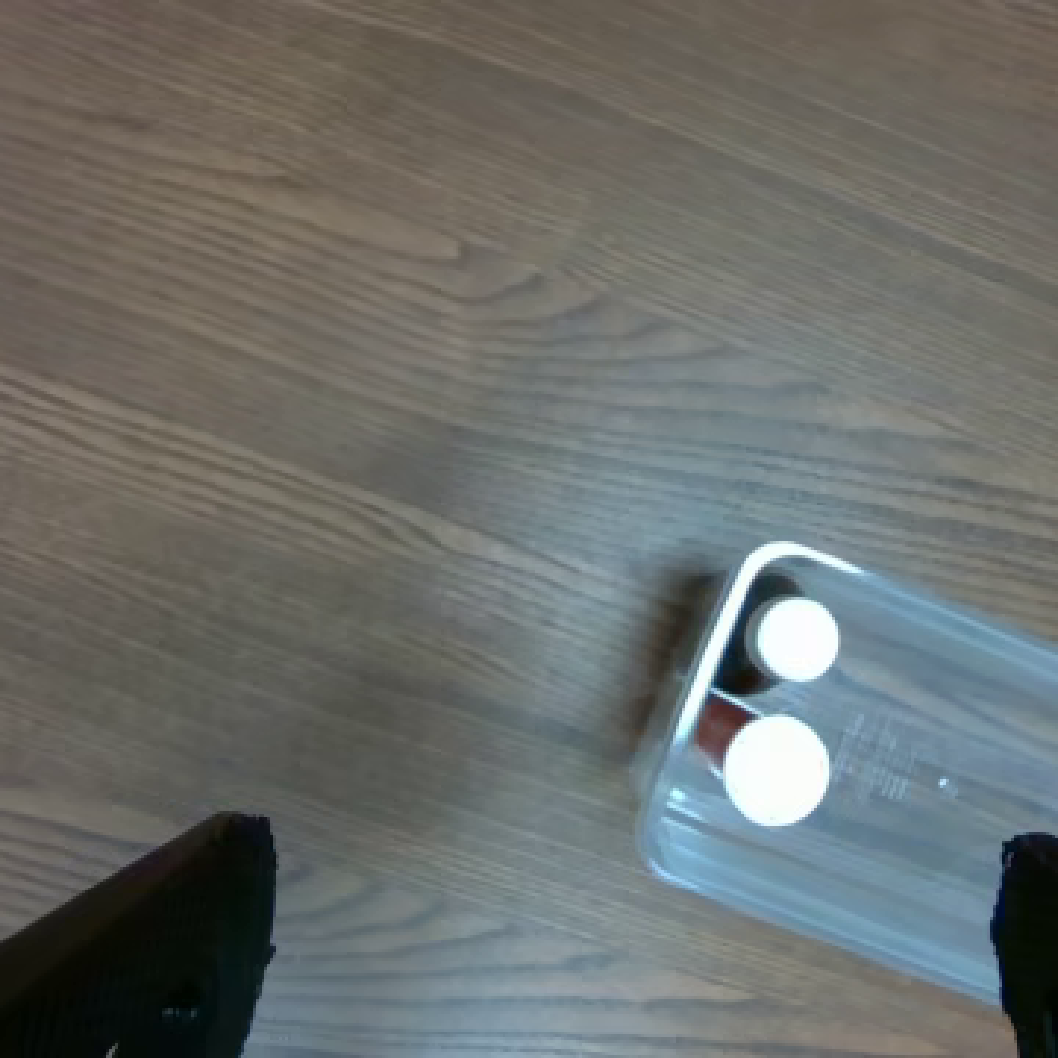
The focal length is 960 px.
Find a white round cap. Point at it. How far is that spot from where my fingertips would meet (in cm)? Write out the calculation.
Where the fingertips would meet: at (625, 870), depth ≈ 9.5 cm
White round cap: at (777, 768), depth ≈ 30.1 cm
Ahead = object depth − fingertip depth = 30.1 − 9.5 = 20.6 cm
Right of the fingertips ≈ 4.6 cm
Down from the fingertips ≈ 4.1 cm
Total distance = √(ahead² + right² + down²) = √(20.6² + 4.6² + 4.1²) = 21.5 cm
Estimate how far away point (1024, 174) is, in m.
0.484
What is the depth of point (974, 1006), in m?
0.454
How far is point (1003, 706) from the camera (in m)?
0.465
